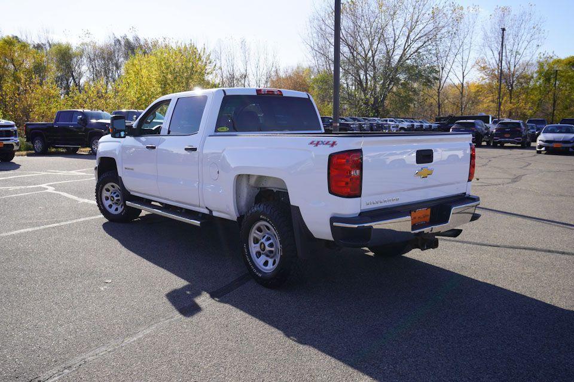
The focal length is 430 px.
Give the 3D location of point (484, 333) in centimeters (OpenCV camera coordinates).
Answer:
(157, 114, 344)

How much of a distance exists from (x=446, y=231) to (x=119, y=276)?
139 inches

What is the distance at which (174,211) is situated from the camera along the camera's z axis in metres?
5.78

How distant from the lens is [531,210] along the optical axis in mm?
8219

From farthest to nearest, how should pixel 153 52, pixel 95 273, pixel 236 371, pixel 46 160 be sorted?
pixel 153 52 → pixel 46 160 → pixel 95 273 → pixel 236 371

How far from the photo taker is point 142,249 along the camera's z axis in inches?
227

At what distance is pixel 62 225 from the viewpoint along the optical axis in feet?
23.0

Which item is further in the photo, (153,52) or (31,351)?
(153,52)

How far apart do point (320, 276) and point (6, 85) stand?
104 feet

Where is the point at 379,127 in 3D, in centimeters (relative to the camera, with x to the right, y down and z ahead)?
(196, -134, 910)

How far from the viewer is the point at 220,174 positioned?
484 centimetres

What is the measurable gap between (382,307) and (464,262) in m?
1.75

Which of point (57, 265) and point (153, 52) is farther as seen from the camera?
point (153, 52)

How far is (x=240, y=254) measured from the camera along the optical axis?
5.55 metres

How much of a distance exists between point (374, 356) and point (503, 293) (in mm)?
1886

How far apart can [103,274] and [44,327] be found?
1248 millimetres

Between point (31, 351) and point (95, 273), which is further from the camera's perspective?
point (95, 273)

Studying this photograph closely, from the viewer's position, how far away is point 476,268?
16.3 feet

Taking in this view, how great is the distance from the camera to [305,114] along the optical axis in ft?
19.8

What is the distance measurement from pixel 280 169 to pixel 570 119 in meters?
43.7

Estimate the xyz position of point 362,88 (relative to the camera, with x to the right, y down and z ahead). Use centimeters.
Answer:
(730, -990, 4175)

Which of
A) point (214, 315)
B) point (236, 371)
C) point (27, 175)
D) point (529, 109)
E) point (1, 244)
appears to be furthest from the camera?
point (529, 109)

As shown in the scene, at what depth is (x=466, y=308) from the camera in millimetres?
3912
